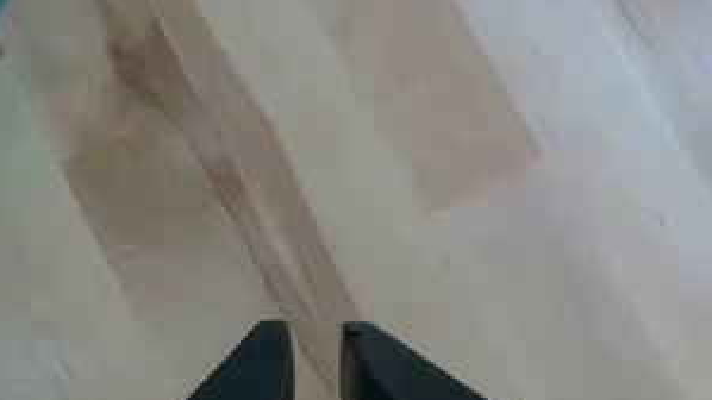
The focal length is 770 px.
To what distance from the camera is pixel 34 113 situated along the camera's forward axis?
0.211 m

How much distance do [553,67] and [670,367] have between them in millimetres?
97

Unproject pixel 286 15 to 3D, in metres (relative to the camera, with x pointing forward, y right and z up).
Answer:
(0.238, -0.022, 0.056)

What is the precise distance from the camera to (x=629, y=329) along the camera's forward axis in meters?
0.238

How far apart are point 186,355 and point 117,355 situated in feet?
0.060

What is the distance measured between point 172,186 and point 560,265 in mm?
116

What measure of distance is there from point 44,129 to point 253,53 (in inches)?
2.56

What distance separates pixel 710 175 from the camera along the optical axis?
259 millimetres

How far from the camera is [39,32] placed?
0.217 meters

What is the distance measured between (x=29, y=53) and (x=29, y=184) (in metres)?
0.039

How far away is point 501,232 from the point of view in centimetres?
23.6

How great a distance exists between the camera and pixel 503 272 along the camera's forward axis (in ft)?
0.764

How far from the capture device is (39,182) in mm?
206

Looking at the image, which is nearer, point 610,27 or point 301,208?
point 301,208

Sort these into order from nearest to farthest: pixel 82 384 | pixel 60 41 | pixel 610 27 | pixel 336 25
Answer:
pixel 82 384
pixel 60 41
pixel 336 25
pixel 610 27

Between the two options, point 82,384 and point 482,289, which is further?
point 482,289

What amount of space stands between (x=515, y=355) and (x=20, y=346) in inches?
5.40

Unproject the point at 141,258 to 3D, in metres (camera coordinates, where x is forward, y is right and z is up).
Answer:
(0.208, -0.059, -0.016)

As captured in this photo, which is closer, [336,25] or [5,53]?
[5,53]

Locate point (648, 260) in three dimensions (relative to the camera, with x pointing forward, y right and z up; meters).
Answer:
(0.246, 0.087, -0.019)

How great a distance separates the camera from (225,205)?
217 mm

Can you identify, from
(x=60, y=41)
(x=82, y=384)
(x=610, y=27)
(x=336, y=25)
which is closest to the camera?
(x=82, y=384)

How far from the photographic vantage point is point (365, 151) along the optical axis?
0.762 feet
